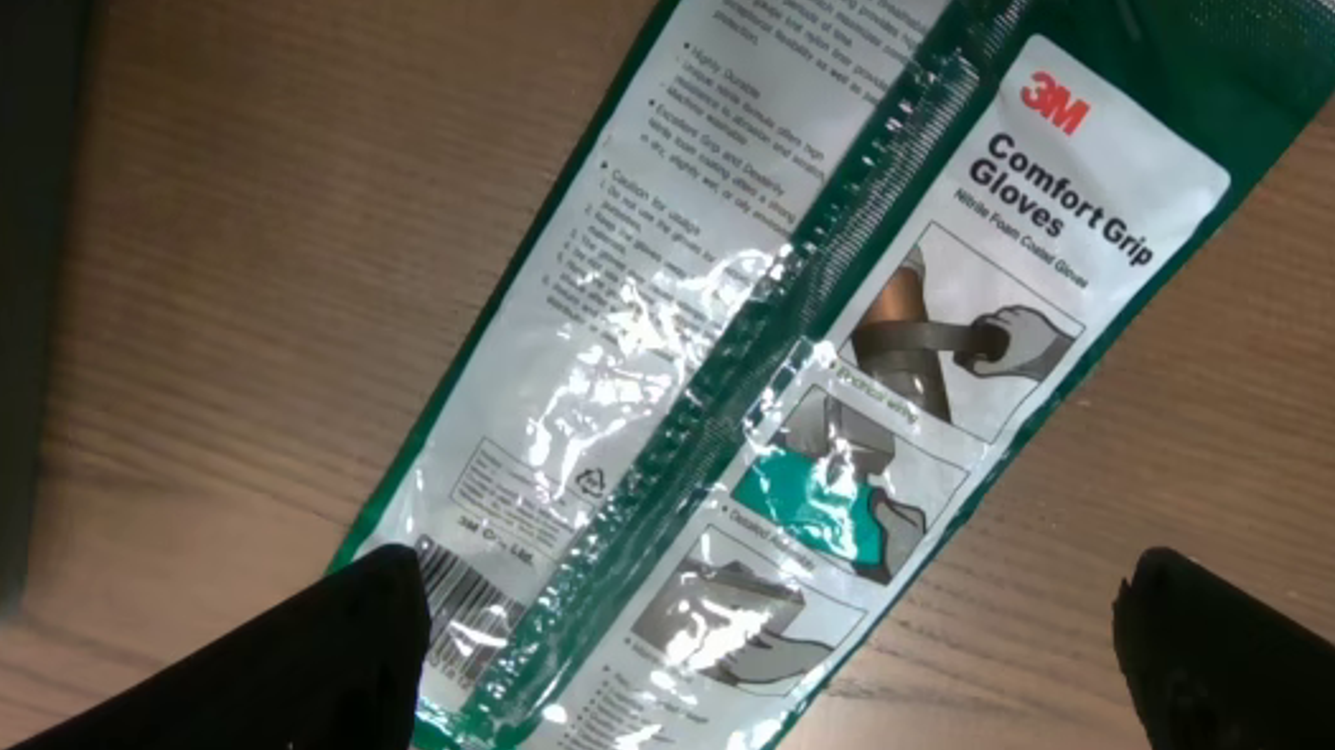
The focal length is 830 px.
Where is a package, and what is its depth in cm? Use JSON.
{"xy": [995, 49], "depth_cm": 17.9}
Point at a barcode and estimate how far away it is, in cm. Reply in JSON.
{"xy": [474, 613], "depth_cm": 22.4}
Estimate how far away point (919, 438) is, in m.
0.202
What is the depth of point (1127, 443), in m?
0.218
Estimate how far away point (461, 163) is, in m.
0.204
